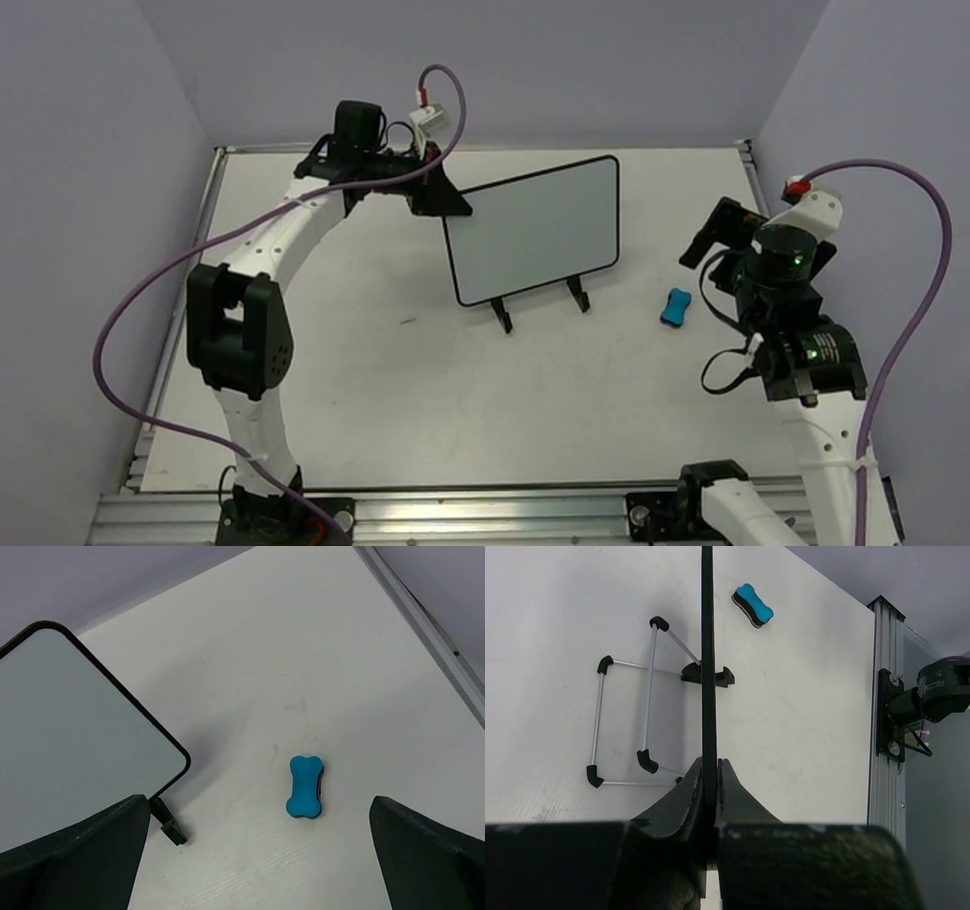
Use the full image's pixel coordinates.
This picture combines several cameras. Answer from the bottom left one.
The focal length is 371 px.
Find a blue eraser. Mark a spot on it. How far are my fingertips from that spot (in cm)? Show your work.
Where the fingertips would meet: pixel (251, 797), depth ≈ 14.9 cm
Blue eraser: pixel (305, 787), depth ≈ 42.3 cm
Ahead = object depth - fingertip depth = 42.3 - 14.9 = 27.4 cm
Right of the fingertips ≈ 5.6 cm
Down from the fingertips ≈ 2.3 cm
Distance = sqrt(ahead^2 + right^2 + down^2) = sqrt(27.4^2 + 5.6^2 + 2.3^2) = 28.1 cm
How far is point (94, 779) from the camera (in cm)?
38.4
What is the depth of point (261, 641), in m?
0.53
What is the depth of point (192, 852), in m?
0.45
